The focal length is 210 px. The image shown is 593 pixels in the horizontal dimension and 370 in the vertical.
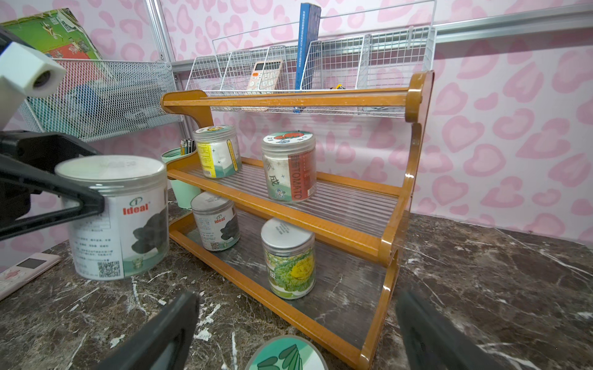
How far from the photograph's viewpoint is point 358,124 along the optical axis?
56.2 cm

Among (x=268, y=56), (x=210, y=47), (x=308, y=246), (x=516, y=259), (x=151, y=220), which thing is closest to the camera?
(x=151, y=220)

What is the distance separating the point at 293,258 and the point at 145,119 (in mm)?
634

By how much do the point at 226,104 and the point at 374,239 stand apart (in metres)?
0.280

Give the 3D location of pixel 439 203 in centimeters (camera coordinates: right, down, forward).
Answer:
(37.6, 4.2, 53.7)

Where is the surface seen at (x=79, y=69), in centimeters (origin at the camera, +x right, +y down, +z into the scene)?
(-52.7, -26.6, 50.7)

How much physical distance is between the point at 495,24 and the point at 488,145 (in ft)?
0.701

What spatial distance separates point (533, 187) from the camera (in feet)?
1.448

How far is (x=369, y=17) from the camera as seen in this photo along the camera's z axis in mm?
467

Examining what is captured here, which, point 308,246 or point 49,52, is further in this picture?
point 49,52

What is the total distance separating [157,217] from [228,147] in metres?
0.221

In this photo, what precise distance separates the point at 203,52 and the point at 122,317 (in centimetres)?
71.4

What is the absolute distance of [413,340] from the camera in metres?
0.082

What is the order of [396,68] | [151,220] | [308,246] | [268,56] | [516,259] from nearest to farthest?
1. [151,220]
2. [308,246]
3. [516,259]
4. [396,68]
5. [268,56]

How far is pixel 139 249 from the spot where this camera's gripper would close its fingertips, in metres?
0.197

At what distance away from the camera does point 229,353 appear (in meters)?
0.291

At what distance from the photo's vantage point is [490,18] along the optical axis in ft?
1.176

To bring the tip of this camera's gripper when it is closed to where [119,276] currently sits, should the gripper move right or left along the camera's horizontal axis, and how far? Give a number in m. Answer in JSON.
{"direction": "left", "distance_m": 0.176}

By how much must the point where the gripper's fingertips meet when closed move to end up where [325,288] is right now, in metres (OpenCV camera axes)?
(0.055, 0.118, 0.271)

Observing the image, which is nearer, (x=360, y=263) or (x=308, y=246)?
(x=308, y=246)

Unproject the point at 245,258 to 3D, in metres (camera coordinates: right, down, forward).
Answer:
(-0.103, 0.143, 0.436)

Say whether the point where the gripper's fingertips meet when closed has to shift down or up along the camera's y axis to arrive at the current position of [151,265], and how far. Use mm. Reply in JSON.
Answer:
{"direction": "down", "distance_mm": 31}

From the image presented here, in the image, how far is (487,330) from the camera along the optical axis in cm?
28.9

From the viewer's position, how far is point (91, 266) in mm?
200

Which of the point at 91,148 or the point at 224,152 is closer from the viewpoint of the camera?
the point at 91,148

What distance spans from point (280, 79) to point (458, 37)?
37.0 centimetres

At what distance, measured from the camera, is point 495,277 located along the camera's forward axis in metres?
0.360
